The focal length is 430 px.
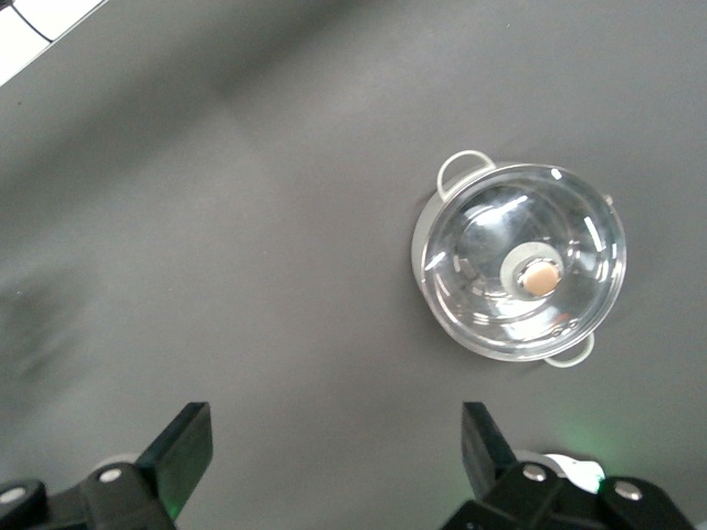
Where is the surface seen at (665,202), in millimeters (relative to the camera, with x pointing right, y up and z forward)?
(445, 92, 611)

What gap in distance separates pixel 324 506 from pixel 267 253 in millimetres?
452

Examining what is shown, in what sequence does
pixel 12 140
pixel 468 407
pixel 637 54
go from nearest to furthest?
1. pixel 468 407
2. pixel 637 54
3. pixel 12 140

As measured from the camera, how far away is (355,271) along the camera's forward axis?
2.131ft

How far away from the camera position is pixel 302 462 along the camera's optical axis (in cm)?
72.1

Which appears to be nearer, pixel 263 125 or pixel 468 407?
pixel 468 407

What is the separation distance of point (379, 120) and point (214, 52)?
249 mm

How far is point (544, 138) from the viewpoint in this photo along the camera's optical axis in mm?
600

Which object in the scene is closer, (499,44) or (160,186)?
(499,44)

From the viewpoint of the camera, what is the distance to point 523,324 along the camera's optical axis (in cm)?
58.0

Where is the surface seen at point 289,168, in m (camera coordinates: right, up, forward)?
(-0.097, 0.143, 0.622)

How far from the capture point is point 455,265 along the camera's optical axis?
1.980ft

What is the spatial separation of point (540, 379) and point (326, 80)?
557 millimetres

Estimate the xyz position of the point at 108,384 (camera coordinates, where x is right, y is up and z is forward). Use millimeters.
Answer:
(-412, -197, 705)

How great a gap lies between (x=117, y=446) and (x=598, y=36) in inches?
38.40

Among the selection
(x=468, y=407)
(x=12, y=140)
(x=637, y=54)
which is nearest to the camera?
(x=468, y=407)

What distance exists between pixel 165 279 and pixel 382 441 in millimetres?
437

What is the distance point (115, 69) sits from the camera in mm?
602

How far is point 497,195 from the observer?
56.0 cm

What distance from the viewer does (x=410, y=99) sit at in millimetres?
596

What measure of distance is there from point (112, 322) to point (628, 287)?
805mm

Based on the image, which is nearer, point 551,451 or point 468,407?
point 468,407

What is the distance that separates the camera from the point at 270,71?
59.5 cm
